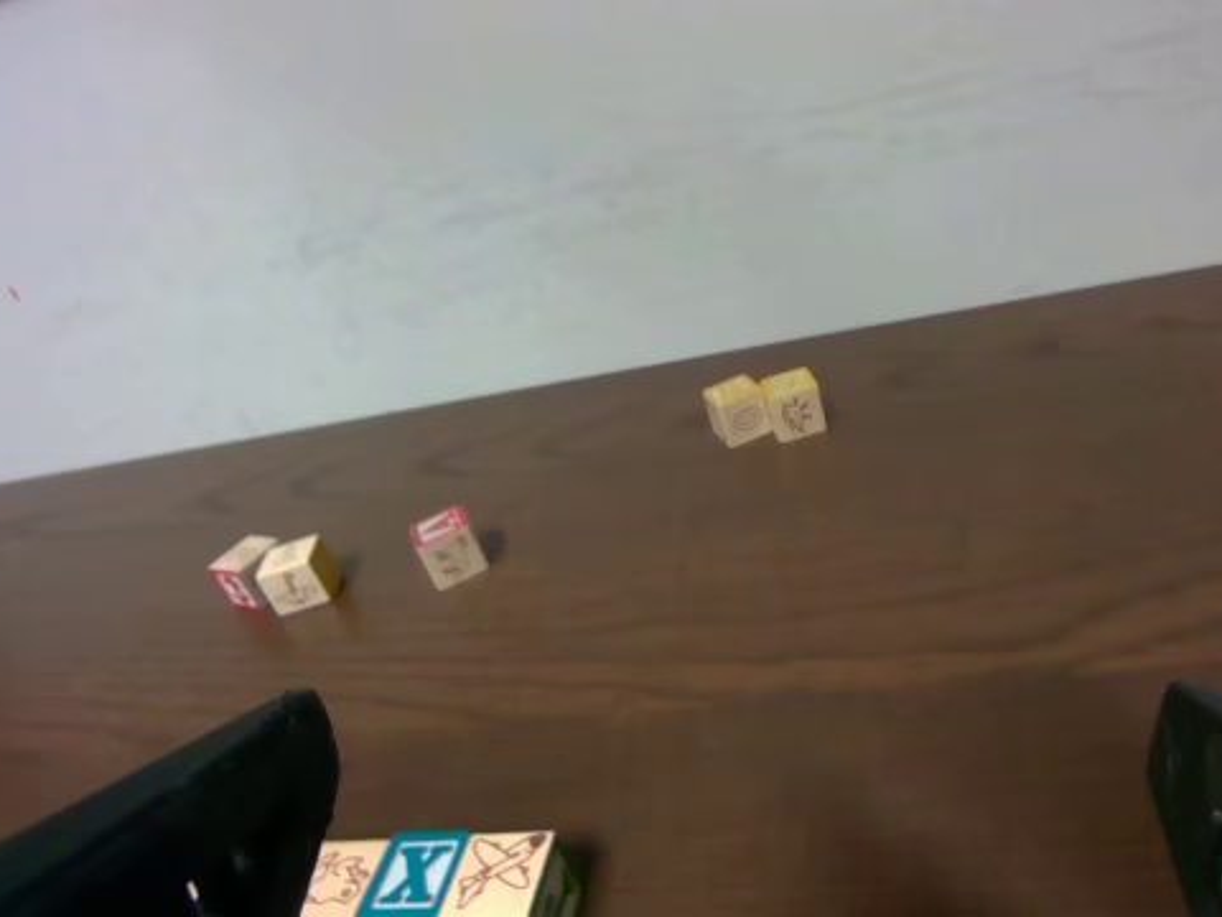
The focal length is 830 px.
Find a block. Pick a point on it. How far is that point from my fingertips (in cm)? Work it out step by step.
Where the fingertips would meet: at (724, 758), depth ~ 9.5 cm
Block: at (737, 406), depth ~ 48.5 cm
Ahead = object depth - fingertip depth = 48.5 - 9.5 = 39.0 cm
Right of the fingertips ~ 0.7 cm
Down from the fingertips ~ -6.3 cm
Distance = sqrt(ahead**2 + right**2 + down**2) = sqrt(39.0**2 + 0.7**2 + (-6.3)**2) = 39.5 cm
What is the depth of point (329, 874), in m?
0.26
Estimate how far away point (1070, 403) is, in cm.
44.9
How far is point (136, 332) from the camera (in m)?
0.68
